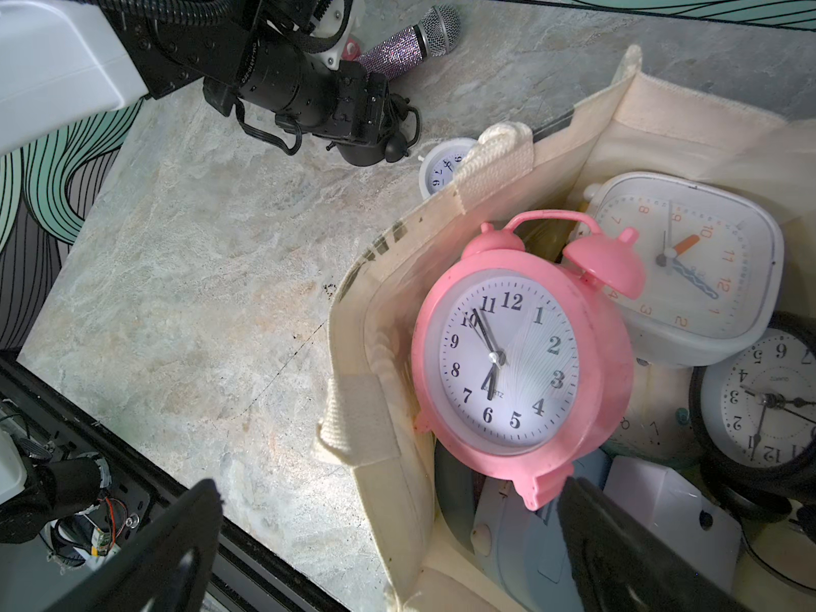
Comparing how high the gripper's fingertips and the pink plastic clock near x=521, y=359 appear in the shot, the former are lower.
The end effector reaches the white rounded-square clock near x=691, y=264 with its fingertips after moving 16 cm to the right, 2 cm up and 11 cm forward.
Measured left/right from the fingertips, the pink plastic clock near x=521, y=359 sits 7 cm to the right.
